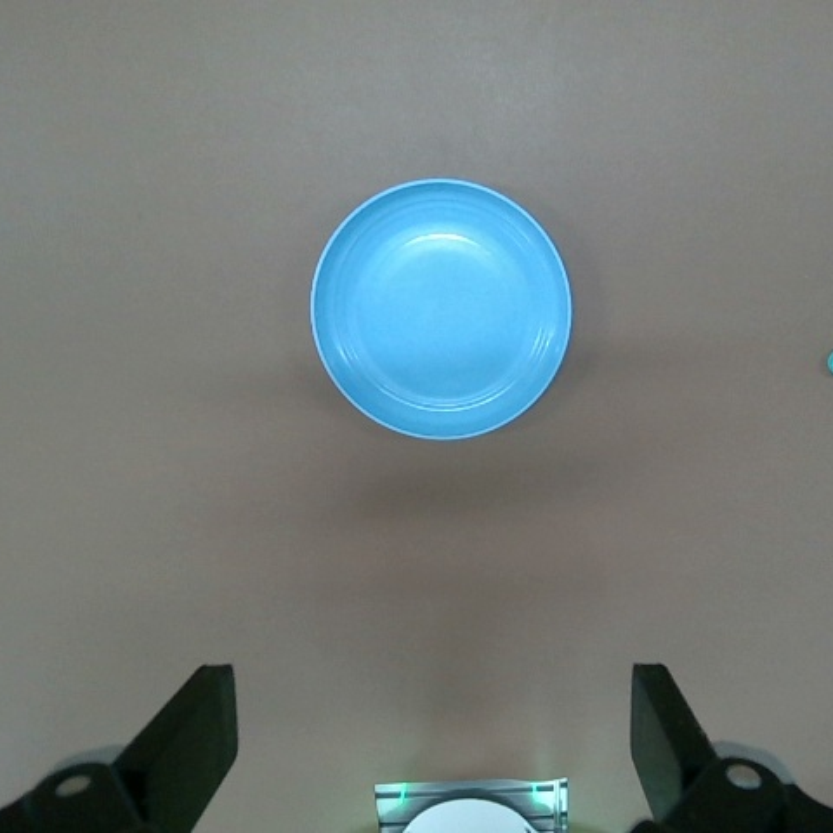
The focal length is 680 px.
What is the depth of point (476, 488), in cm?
57.8
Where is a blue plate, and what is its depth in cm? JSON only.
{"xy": [439, 302], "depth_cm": 52.4}
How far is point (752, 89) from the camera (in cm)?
48.7
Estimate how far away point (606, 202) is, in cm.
51.0
